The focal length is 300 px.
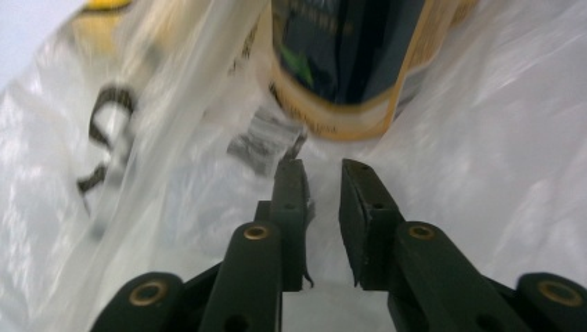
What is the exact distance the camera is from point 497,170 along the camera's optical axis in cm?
10.4

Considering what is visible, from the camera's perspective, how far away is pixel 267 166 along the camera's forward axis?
114 millimetres

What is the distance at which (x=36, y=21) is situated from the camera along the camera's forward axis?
0.510ft

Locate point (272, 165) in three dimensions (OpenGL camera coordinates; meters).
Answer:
(-0.008, 0.000, -0.114)

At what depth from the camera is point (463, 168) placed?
10.6 cm

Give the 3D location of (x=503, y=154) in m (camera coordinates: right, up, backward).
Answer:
(0.074, 0.004, -0.106)

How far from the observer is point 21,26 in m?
0.154

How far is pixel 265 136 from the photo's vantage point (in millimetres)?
115

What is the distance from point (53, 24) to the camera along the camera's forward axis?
0.506ft

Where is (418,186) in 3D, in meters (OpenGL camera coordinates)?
(0.046, -0.007, -0.109)

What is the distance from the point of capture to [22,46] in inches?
5.74

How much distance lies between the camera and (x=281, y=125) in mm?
114
